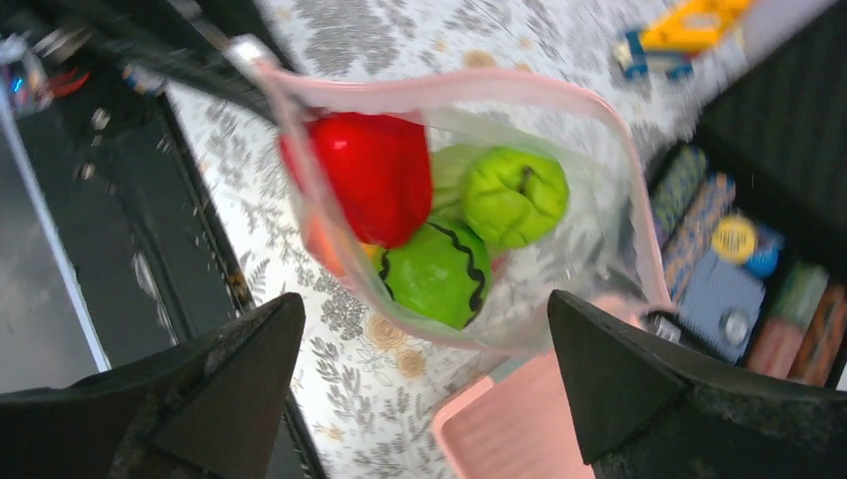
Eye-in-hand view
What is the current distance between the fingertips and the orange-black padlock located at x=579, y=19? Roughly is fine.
This image doesn't seem to have an orange-black padlock in it.
Any food in view?
yes
